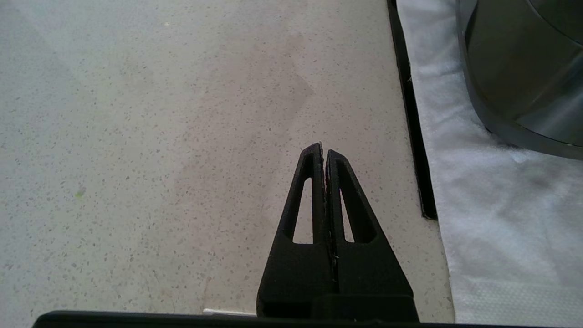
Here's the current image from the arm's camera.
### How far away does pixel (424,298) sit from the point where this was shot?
26.5 cm.

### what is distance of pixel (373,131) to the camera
36.2 cm.

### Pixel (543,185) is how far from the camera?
31.4 cm.

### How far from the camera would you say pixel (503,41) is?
26.5 cm.

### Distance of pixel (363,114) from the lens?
37.6 cm.

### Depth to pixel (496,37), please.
27.1 cm.

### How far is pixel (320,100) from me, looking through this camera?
38.5 cm.

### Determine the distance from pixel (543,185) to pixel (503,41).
16.2 cm.

